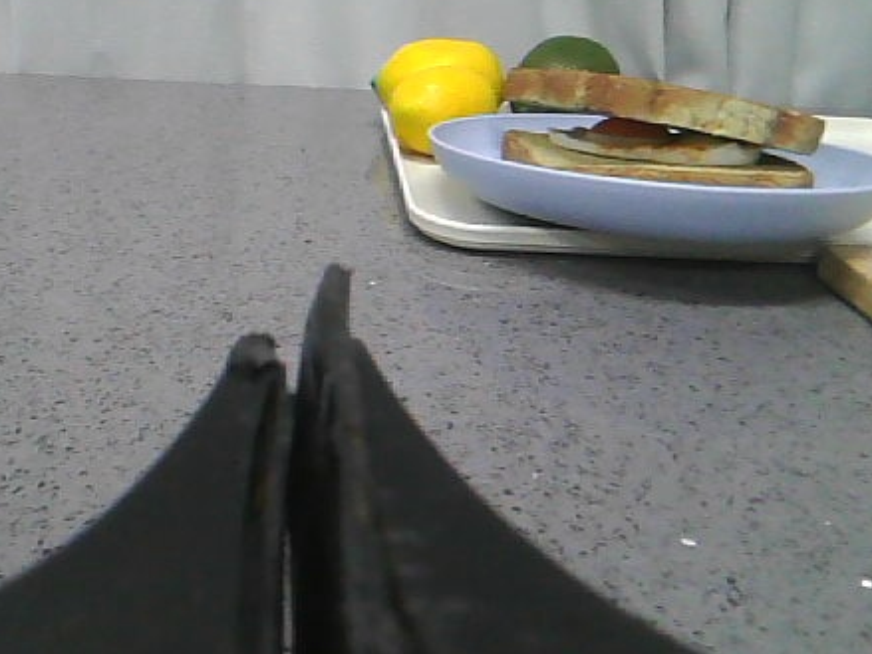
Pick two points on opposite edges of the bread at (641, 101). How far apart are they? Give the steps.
Physical span ~ 15.6 cm
Edges: (507, 78), (820, 132)
Span in pixels = sqrt((820 - 507)**2 + (132 - 78)**2) = 318 px
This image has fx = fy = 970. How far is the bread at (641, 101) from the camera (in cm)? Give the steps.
Depth = focal length * physical span / span in pixels = 970 * 15.6 / 318 = 47.6 cm
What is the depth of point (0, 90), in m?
0.722
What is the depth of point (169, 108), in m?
0.695
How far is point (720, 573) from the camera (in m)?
0.255
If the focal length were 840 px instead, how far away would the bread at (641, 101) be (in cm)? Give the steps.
Depth = focal length * physical span / span in pixels = 840 * 15.6 / 318 = 41.2 cm
